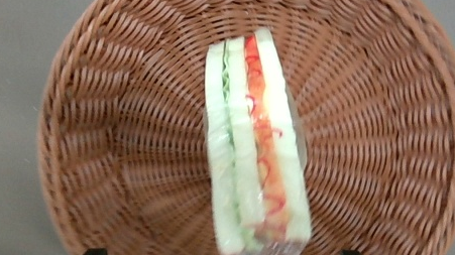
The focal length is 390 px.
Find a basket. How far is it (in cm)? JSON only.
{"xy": [113, 85], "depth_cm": 28.7}
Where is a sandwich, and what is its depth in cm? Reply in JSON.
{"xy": [254, 154], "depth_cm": 21.2}
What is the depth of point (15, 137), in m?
0.31
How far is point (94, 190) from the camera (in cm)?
28.9
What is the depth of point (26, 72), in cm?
30.6
